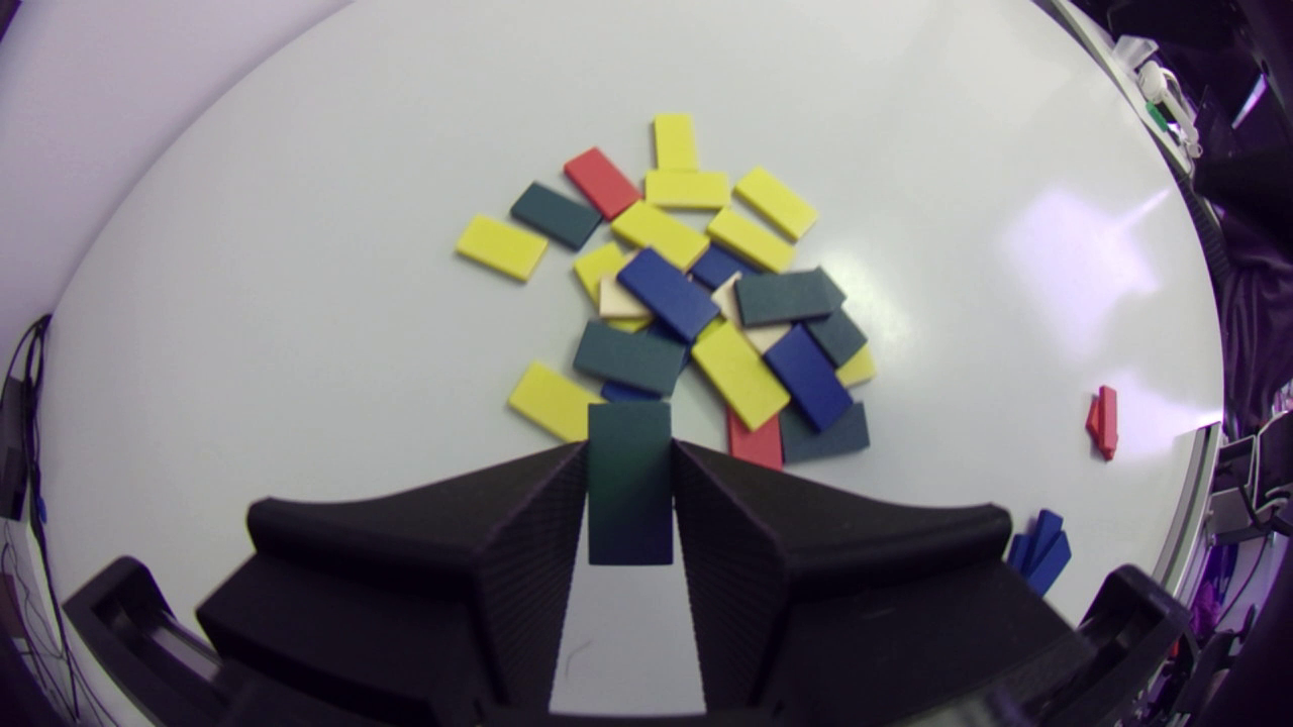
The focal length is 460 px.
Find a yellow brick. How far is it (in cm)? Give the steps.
Position in the image: (551, 400)
Opposite edges: (541, 427), (569, 379)
Apparent size = sqrt((569 - 541)^2 + (427 - 379)^2) = 56 px
True size ≈ 2.3 cm
Depth = focal length * true size / apparent size = 460 * 2.3 / 56 = 18.9 cm
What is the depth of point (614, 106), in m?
0.243
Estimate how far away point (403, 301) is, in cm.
20.6
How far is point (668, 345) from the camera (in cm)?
18.6
